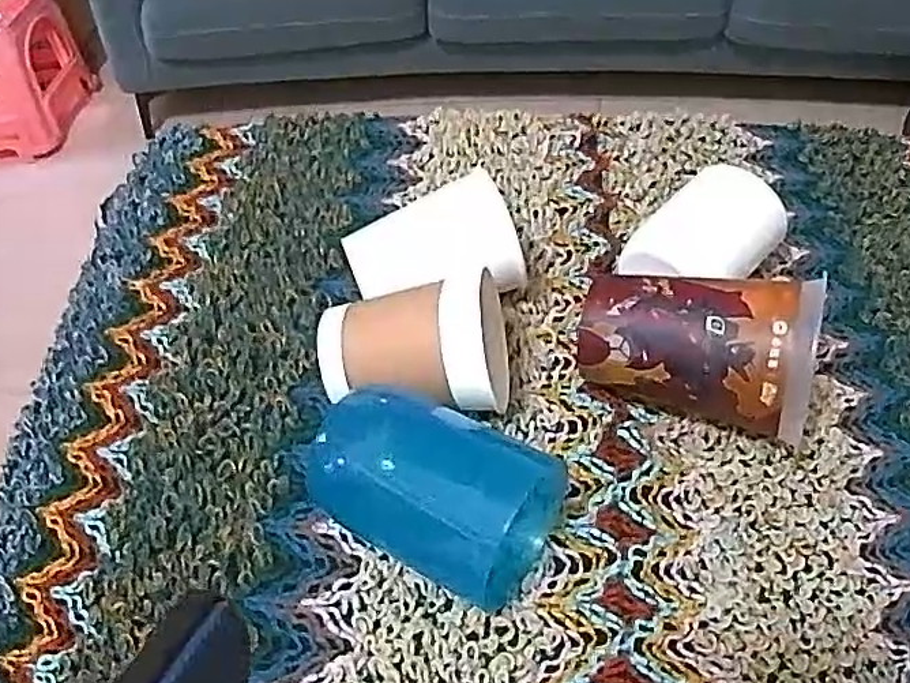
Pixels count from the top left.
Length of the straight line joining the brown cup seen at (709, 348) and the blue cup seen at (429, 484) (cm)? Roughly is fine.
14 centimeters

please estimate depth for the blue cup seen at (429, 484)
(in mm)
330 millimeters

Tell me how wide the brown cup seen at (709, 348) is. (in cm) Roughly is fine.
6 centimeters

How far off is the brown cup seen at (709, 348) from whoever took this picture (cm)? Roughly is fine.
38 centimeters

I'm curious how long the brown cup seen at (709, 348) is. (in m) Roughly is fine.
0.11 meters

